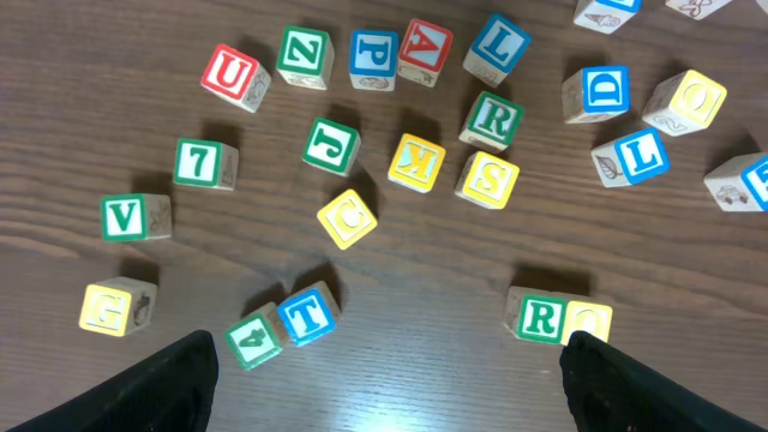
If only the right half of the picture were blacked out, would the B-sided cube @ (235, 77) be mostly blacked out too?
no
A bar sliding in from the left side of the image would reach which one last, the B-sided cube @ (235, 77) or the yellow-edged wooden cube @ (489, 175)?
the yellow-edged wooden cube
From the camera's view, to catch the yellow cube @ (348, 220) before it topples sideways into the yellow-edged wooden cube @ (489, 175), put the support on its right or left side?
right
In a y-up frame laid over the photo, is the y component of the offset vector from the B-sided cube @ (235, 77) toward the yellow cube @ (348, 220) negative or positive?
negative
